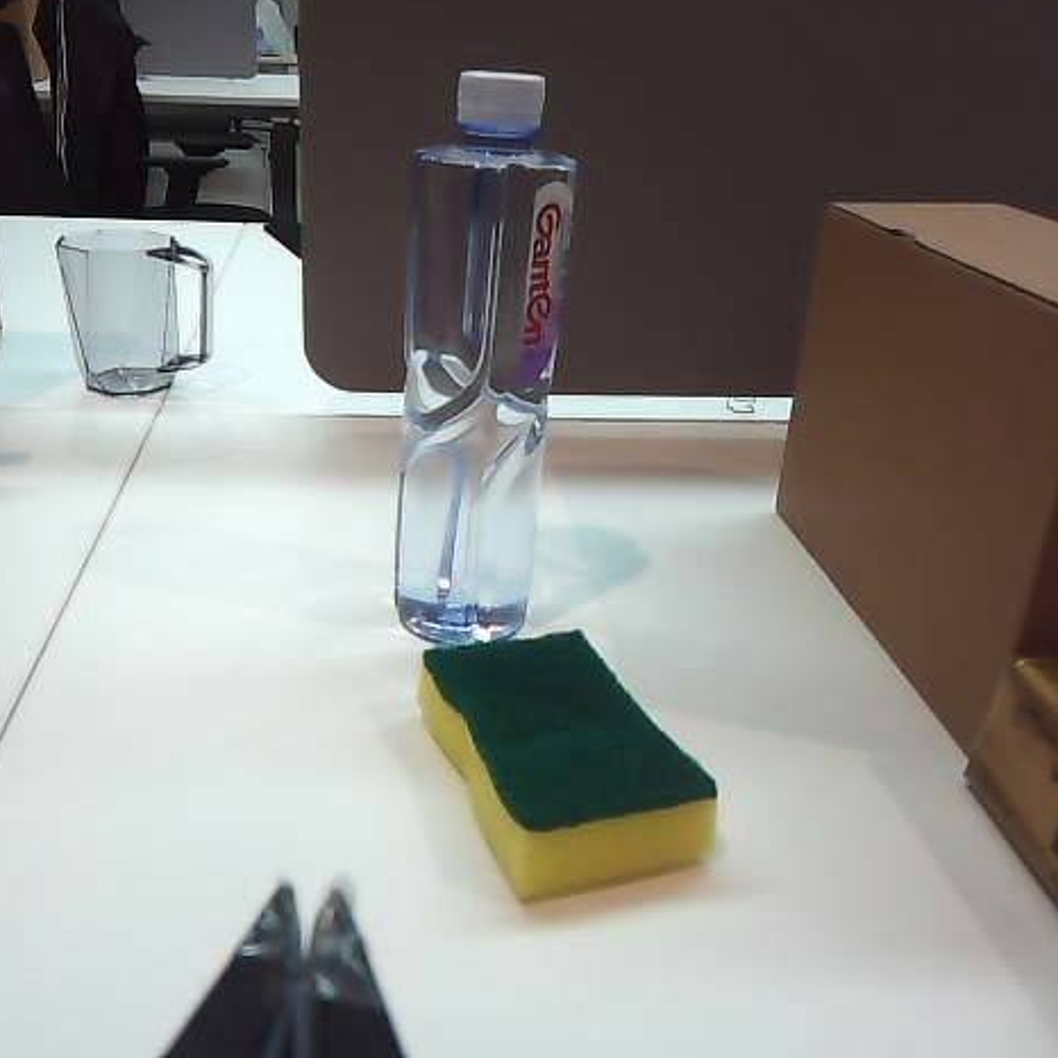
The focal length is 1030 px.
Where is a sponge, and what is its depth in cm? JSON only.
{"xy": [586, 798], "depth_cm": 32.9}
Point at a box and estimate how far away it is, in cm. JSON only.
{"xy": [950, 439], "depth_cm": 41.0}
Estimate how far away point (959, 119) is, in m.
0.642
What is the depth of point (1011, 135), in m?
0.647
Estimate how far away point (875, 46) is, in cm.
62.1
